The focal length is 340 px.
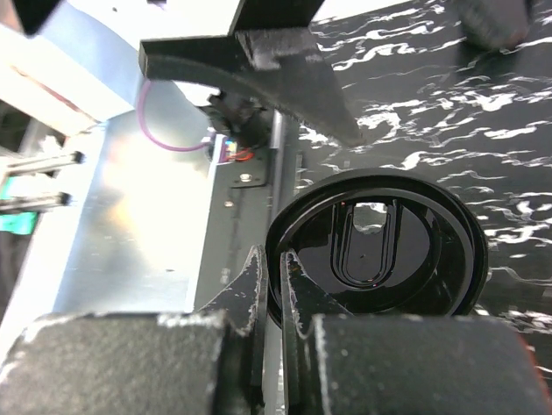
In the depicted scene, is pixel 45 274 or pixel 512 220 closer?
pixel 512 220

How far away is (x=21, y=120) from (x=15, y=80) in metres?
1.900

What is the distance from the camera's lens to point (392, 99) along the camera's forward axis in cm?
54.4

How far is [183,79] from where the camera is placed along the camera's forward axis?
0.175m

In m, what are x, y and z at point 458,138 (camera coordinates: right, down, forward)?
(0.258, -0.098, 0.480)

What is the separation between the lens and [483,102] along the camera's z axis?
1.587ft

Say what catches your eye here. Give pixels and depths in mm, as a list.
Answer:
- takeout coffee (377, 246): 148 mm

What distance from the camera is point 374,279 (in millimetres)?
153

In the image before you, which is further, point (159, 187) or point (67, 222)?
point (67, 222)

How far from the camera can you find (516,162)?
43.8 cm

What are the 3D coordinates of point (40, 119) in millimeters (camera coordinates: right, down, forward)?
(-565, -210, 822)

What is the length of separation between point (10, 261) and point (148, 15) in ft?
2.725

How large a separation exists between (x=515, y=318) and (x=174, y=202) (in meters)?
0.552

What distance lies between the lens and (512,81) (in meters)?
0.478

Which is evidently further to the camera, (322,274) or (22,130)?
(22,130)

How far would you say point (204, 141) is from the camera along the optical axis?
2.196 feet

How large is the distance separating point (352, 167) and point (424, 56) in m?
0.218

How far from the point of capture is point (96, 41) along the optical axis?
721 millimetres
